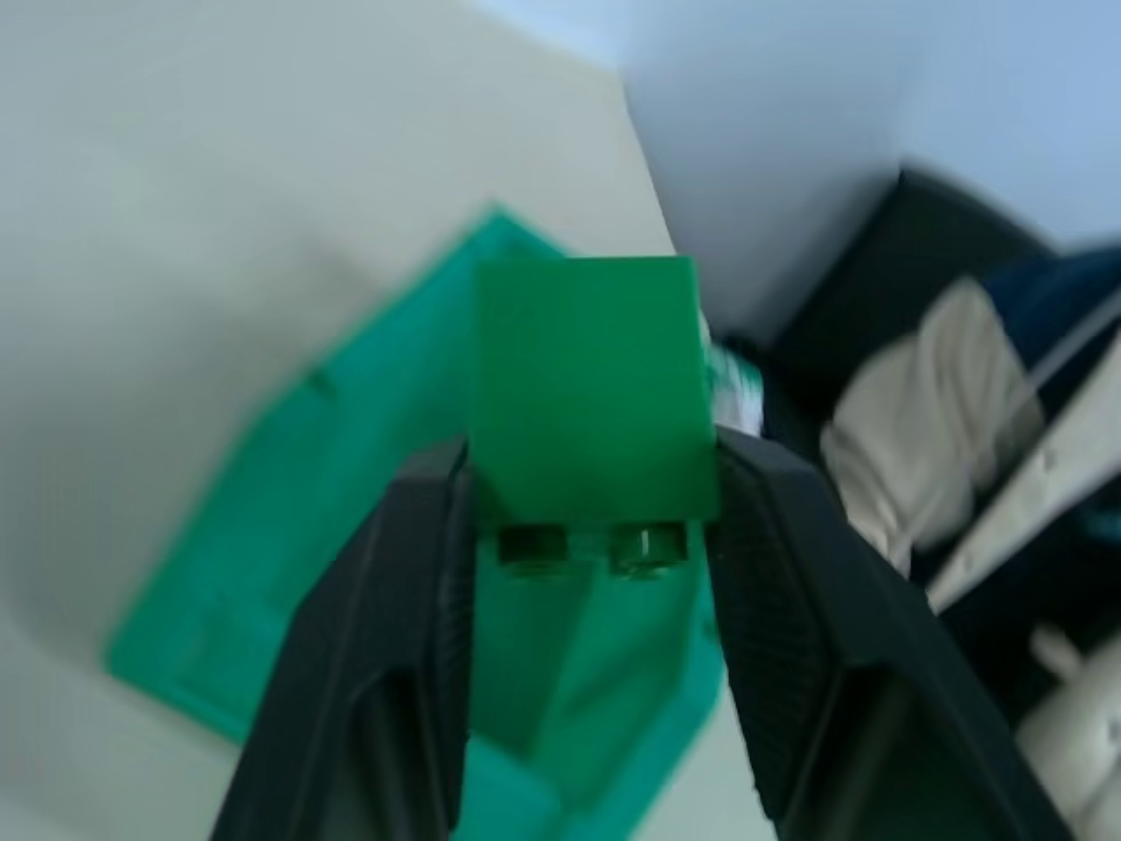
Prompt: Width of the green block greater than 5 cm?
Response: No.

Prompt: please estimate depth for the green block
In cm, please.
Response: ~9.1 cm.

